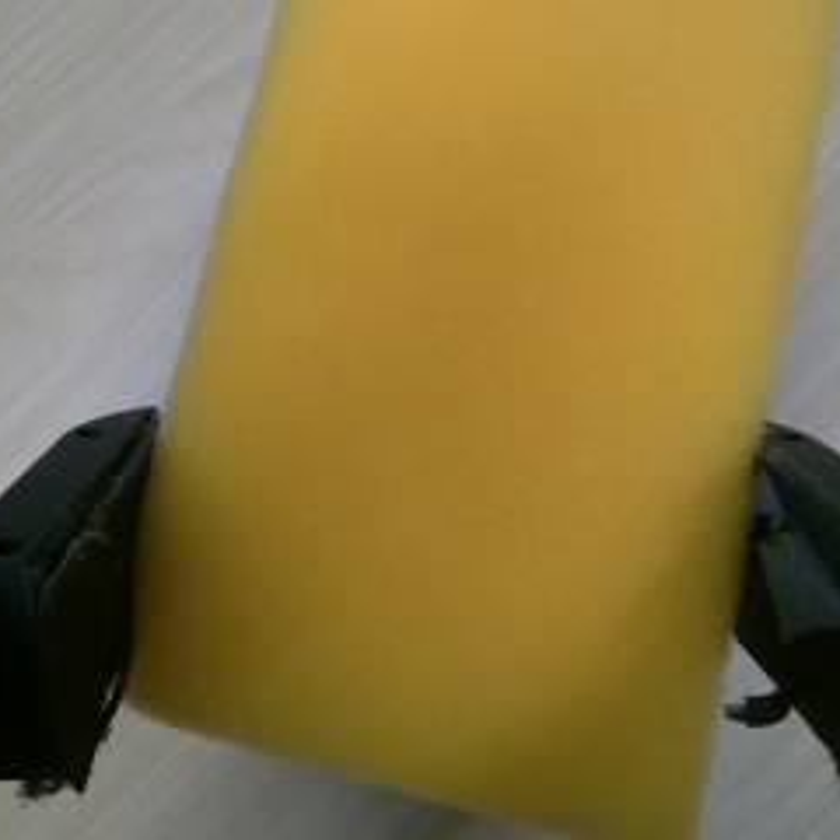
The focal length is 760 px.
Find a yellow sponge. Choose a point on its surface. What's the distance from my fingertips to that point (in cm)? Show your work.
Where the fingertips would meet: at (425, 470), depth ≈ 11.4 cm
Yellow sponge: at (439, 558), depth ≈ 8.1 cm
Forward = object depth - fingertip depth = 8.1 - 11.4 = -3.3 cm
Right of the fingertips ≈ -0.1 cm
Down from the fingertips ≈ 0.7 cm
Total distance = sqrt(forward^2 + right^2 + down^2) = sqrt((-3.3)^2 + (-0.1)^2 + 0.7^2) = 3.4 cm
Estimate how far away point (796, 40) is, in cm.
8.7
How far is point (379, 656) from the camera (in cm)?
8.0
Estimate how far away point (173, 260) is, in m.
0.181
